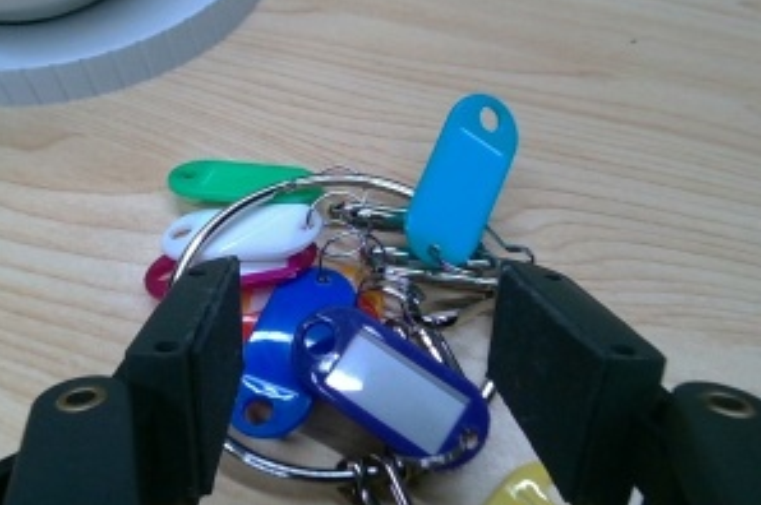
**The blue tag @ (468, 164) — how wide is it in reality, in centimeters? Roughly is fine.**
2 centimeters.

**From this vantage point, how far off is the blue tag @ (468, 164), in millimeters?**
142 millimeters.

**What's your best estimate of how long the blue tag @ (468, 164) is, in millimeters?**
47 millimeters.

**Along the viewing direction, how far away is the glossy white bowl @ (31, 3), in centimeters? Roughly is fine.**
19 centimeters.

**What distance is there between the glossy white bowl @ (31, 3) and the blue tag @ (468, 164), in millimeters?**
157 millimeters.

